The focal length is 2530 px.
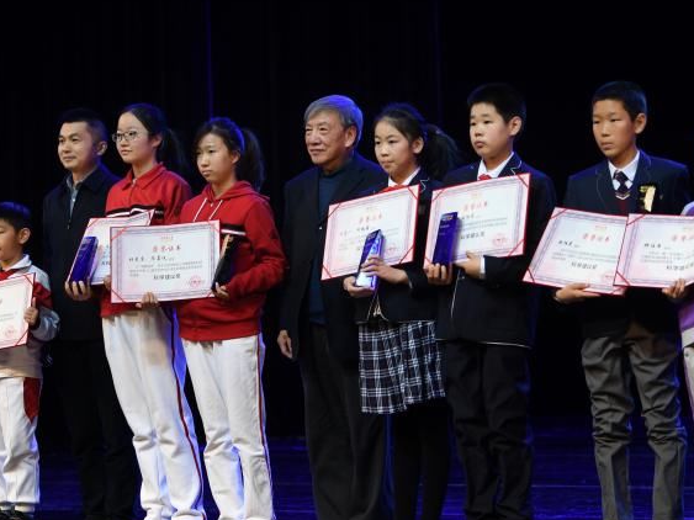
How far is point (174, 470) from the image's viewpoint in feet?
28.8

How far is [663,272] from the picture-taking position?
7278mm

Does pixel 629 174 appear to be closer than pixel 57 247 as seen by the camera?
Yes

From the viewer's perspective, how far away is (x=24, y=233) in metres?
9.51

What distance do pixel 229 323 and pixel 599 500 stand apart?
2.65 metres

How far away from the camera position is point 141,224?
28.9 ft

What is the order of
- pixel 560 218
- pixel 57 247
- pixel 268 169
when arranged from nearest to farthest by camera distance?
pixel 560 218 < pixel 57 247 < pixel 268 169

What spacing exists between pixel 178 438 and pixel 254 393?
1.38 ft

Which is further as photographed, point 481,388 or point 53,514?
point 53,514

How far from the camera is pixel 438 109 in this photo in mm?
15991

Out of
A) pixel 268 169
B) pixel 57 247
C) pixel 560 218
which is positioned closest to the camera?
pixel 560 218

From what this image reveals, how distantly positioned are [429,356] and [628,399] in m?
0.73

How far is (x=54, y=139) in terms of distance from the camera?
1626 cm

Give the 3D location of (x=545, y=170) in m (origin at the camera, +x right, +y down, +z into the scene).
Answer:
(1.43, -0.65, 18.22)

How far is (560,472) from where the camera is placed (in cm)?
1268

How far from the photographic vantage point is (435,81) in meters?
16.0

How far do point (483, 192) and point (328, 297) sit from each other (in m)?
0.83

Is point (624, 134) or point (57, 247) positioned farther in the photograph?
point (57, 247)

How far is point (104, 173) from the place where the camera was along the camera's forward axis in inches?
374

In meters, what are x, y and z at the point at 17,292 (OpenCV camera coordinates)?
(-1.19, 0.12, 9.17)

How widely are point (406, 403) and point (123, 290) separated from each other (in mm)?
1199

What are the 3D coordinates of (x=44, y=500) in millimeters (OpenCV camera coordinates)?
(-1434, 1145, 12026)

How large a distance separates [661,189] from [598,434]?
0.77m
